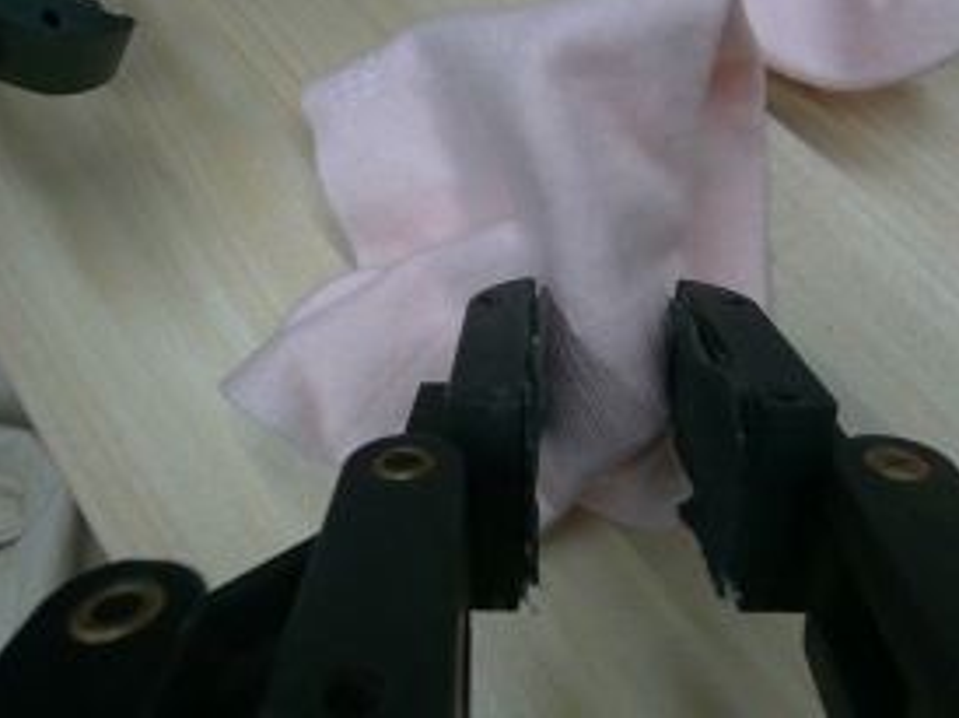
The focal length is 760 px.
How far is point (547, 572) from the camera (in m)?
0.12
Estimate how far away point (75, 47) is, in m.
0.12
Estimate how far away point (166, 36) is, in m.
0.16
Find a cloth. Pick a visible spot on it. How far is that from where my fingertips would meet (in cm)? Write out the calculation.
Where the fingertips would meet: at (598, 341), depth: about 11.2 cm
Cloth: at (540, 134), depth: about 11.1 cm
Forward = object depth - fingertip depth = 11.1 - 11.2 = -0.1 cm
Right of the fingertips: about -0.8 cm
Down from the fingertips: about -3.0 cm
Total distance = sqrt(forward^2 + right^2 + down^2) = sqrt((-0.1)^2 + (-0.8)^2 + (-3.0)^2) = 3.1 cm
